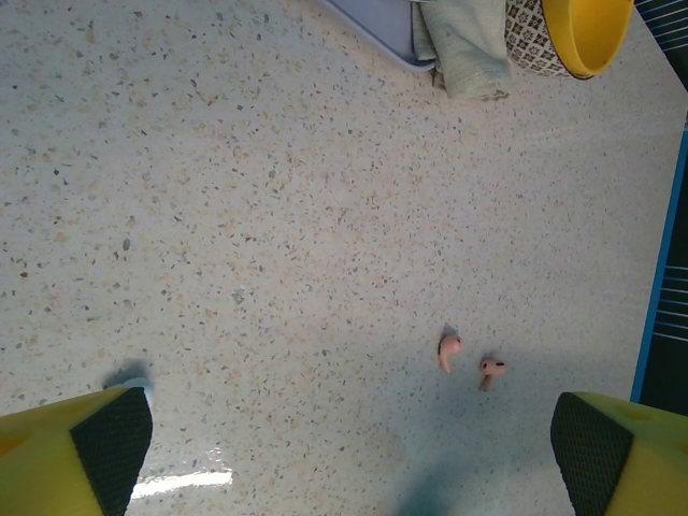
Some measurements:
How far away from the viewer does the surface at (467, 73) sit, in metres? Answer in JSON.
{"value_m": 0.273}
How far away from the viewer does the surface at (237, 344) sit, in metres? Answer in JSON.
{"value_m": 0.236}
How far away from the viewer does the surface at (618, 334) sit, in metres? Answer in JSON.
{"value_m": 0.564}
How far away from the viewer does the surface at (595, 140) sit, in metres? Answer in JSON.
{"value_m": 0.468}
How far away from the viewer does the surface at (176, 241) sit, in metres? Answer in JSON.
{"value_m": 0.211}
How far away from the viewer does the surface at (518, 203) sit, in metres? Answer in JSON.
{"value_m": 0.389}
